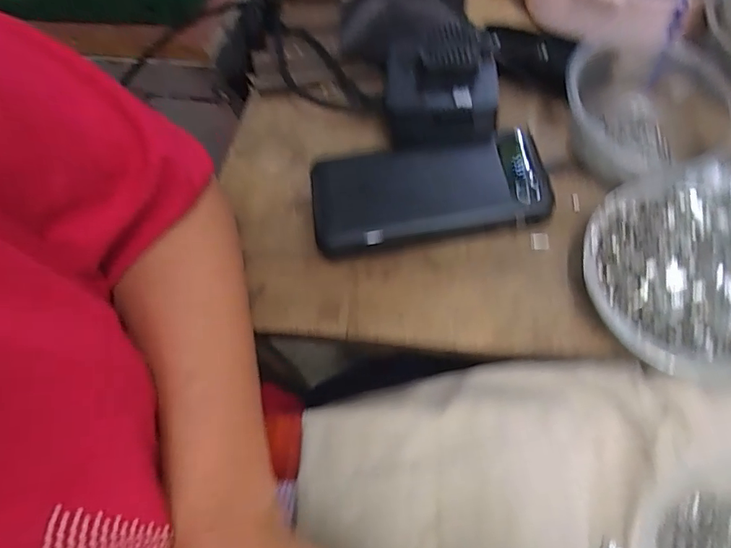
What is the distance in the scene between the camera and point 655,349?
26.0 centimetres

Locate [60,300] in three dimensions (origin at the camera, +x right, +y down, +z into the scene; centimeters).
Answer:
(-11.8, 1.0, 21.1)

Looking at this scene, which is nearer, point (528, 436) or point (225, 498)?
point (225, 498)

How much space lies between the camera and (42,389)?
0.196 m

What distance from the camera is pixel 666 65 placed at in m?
0.348

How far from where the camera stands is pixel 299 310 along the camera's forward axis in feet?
1.040

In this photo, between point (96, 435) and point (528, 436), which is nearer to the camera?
point (96, 435)

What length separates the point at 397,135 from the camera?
0.333 meters

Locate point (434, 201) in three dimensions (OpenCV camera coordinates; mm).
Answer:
(46, -47, 316)

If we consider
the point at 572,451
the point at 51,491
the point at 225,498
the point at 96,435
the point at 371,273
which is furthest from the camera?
the point at 371,273

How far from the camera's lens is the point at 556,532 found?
0.255 meters

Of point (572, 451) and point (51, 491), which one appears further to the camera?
point (572, 451)

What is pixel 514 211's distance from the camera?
30.3 centimetres

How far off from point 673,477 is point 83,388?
0.295m

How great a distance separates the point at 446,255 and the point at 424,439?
0.117 m

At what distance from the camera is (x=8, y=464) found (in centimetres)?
18.1

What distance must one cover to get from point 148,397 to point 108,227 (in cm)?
8.1

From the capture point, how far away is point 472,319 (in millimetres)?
296

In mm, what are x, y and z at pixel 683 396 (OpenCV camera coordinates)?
(191, 73, 269)

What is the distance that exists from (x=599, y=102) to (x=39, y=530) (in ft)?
1.284

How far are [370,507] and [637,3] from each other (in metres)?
0.388

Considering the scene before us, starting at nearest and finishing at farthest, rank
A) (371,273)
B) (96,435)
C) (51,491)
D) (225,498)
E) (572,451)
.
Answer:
(51,491) → (96,435) → (225,498) → (572,451) → (371,273)

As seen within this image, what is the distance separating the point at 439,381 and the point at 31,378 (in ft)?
0.735
